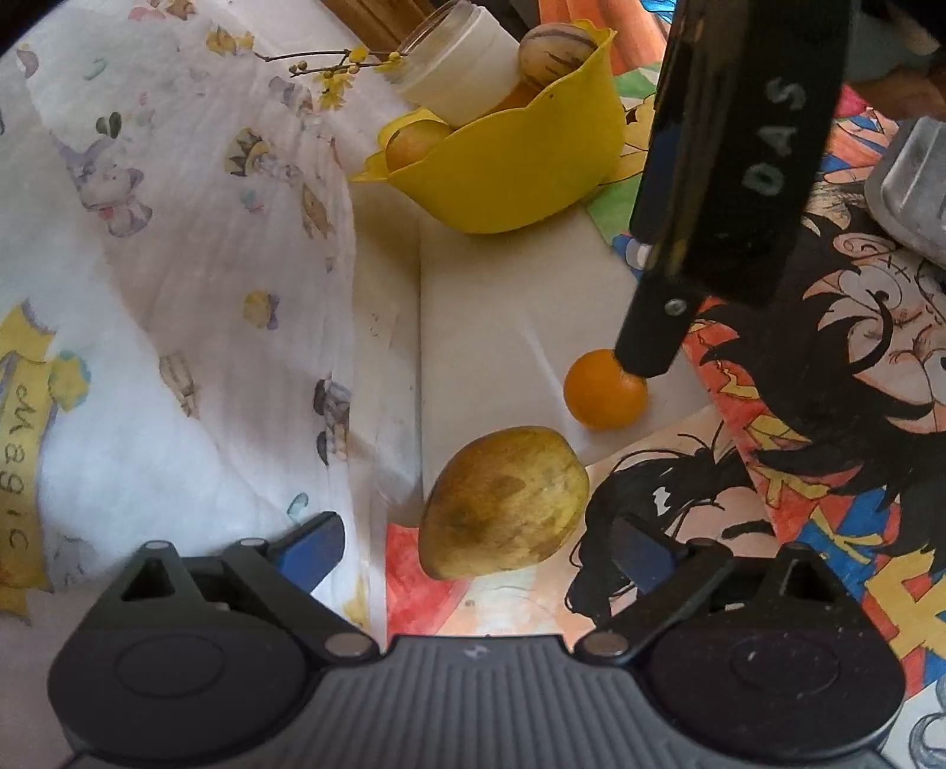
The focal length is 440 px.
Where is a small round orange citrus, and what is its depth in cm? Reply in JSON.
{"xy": [603, 391], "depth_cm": 16.5}
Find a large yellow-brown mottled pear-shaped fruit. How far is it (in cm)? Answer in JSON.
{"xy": [506, 503], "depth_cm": 13.7}
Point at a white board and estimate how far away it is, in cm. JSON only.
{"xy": [485, 308], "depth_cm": 27.6}
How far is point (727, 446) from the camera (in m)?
0.148
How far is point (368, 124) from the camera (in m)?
0.314
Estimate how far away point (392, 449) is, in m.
0.226
